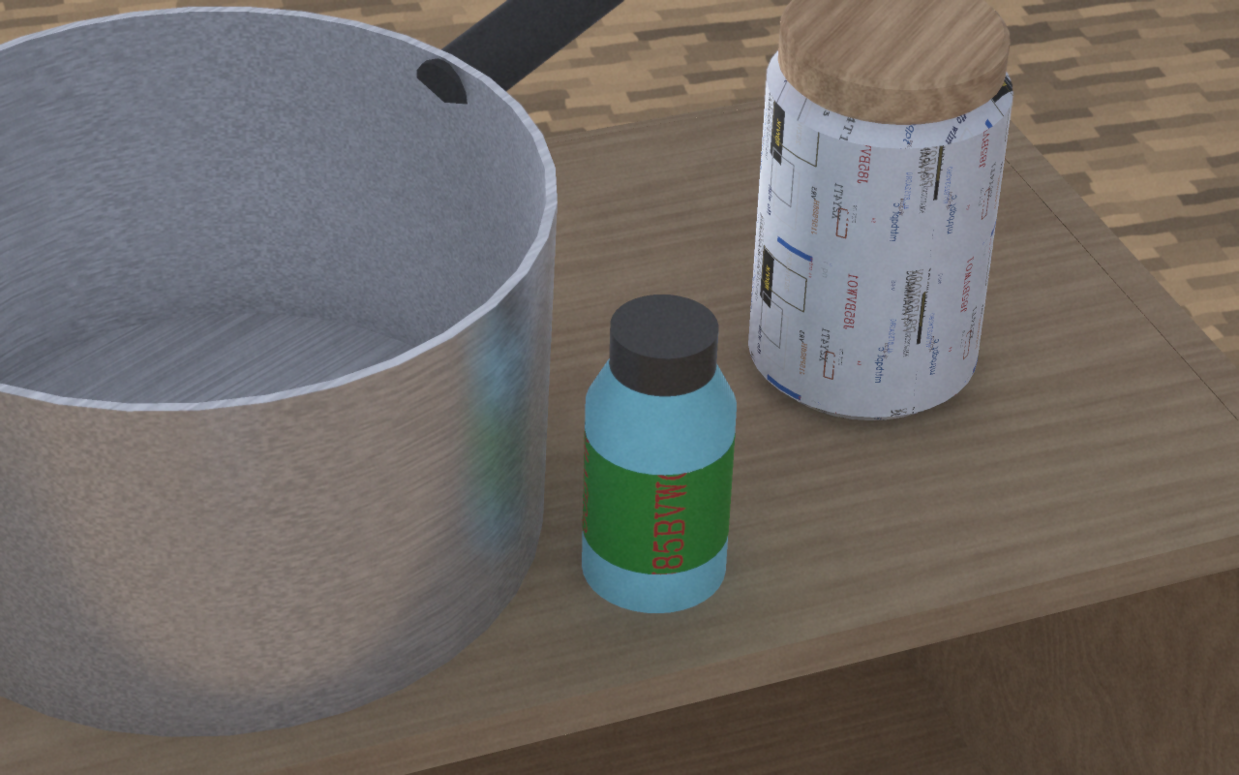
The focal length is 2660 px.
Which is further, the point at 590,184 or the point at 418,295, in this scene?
the point at 590,184

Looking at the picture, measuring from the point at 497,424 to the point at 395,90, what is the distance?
14.0 cm

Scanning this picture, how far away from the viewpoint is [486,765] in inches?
42.90

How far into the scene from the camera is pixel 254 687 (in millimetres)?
715

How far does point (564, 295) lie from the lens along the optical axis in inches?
35.10

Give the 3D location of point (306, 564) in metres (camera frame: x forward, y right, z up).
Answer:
(0.693, -0.082, -0.046)

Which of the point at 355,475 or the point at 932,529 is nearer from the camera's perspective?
the point at 355,475

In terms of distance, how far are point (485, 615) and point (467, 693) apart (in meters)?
0.03

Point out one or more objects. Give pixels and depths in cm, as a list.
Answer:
- jar [878,201]: 78.5 cm

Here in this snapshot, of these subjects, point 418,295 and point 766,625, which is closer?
point 766,625

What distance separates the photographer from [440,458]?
700 mm

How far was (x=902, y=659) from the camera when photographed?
3.761 ft

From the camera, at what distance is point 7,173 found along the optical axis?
80.8cm

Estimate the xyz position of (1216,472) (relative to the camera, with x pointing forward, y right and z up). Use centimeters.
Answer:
(82.6, 18.6, -2.6)

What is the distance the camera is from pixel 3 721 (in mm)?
727

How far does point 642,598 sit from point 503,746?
60 millimetres

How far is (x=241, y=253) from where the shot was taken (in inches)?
33.79

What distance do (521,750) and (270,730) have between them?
379 mm
